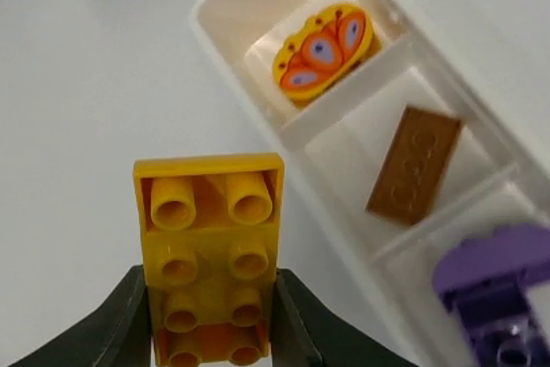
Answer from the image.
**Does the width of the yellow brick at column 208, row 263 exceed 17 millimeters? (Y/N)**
Y.

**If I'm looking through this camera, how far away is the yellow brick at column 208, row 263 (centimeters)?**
Roughly 12.1 centimeters.

